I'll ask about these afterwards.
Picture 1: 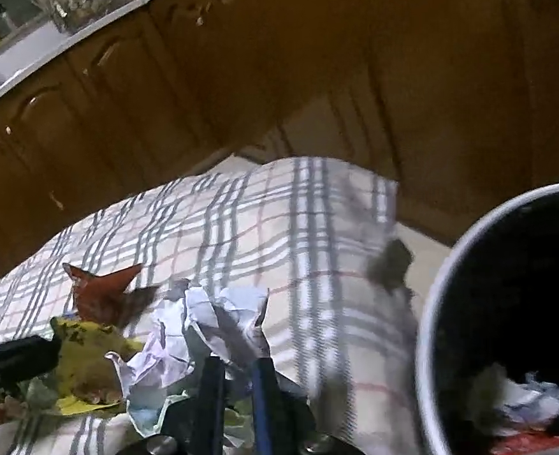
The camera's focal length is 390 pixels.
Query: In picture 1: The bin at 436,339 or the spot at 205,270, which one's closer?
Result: The bin at 436,339
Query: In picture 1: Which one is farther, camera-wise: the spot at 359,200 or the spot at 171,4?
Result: The spot at 171,4
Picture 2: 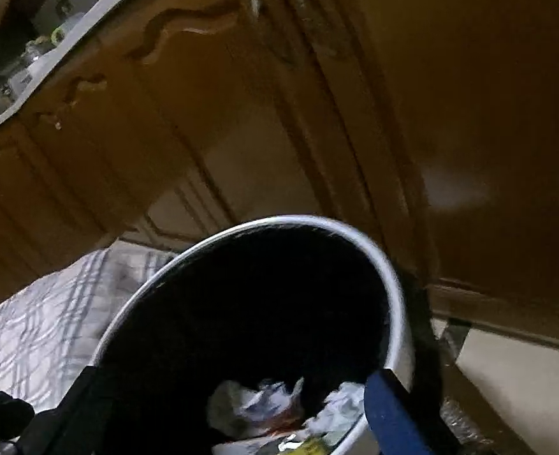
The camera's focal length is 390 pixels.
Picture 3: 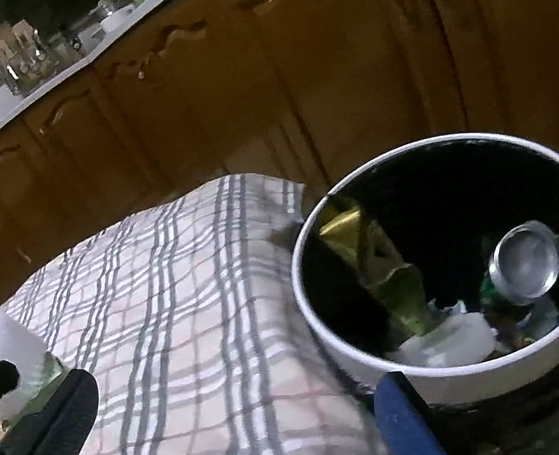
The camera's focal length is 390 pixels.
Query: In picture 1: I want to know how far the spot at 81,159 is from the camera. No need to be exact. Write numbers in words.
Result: One hundred thirty-three centimetres
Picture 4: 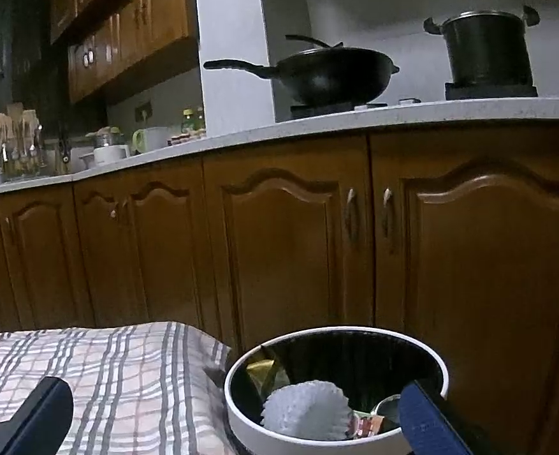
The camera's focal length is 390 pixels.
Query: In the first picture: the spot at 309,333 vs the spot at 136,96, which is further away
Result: The spot at 136,96
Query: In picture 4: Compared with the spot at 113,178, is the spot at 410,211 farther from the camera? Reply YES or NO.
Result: NO
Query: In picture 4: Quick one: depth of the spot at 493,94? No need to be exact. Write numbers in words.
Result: Seventy centimetres
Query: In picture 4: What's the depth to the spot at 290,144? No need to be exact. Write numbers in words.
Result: Seventy-nine centimetres
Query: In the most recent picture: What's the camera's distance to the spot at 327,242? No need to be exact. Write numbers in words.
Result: Seventy-seven centimetres
